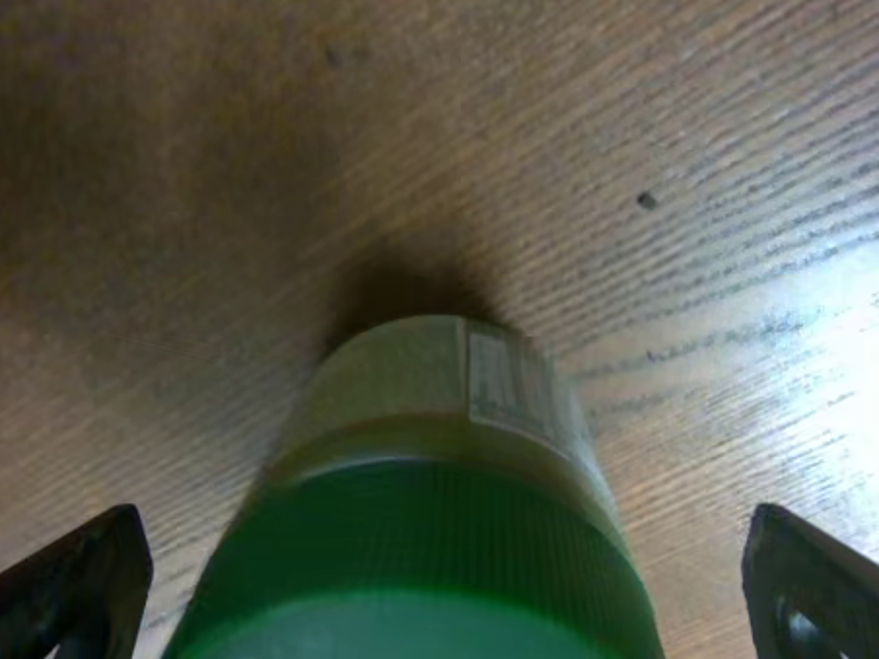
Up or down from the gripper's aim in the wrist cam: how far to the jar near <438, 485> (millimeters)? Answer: 18 mm up relative to the gripper axis.
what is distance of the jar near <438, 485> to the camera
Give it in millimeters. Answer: Roughly 79 mm.
